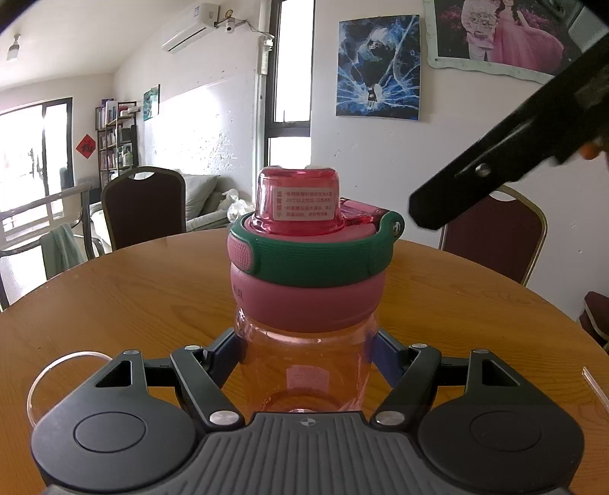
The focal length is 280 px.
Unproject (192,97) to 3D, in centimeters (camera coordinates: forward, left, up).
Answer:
(202.9, 104.0, 144.9)

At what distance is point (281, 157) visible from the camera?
5.772 ft

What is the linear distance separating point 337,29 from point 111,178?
3493mm

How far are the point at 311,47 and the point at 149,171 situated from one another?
118.2 cm

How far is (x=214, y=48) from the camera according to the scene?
172.1 cm

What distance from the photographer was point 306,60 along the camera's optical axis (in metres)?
1.390

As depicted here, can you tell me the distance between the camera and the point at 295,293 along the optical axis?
100mm

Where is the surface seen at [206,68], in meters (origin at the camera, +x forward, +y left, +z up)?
(1.840, 0.873, 1.621)

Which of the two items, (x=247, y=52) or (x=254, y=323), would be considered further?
(x=247, y=52)

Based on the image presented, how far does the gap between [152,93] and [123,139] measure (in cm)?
79.5

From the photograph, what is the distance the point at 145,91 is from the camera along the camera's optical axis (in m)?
2.492

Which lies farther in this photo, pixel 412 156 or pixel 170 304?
pixel 412 156

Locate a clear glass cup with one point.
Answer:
[57, 376]

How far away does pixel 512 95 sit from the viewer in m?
0.819

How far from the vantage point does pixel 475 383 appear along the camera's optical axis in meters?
0.068

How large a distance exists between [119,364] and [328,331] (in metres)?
0.079

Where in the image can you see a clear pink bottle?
(305, 373)

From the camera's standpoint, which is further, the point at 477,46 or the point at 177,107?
the point at 177,107

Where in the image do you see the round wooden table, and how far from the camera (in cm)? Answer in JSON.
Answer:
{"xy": [114, 296], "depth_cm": 35.6}

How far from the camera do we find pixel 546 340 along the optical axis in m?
0.282
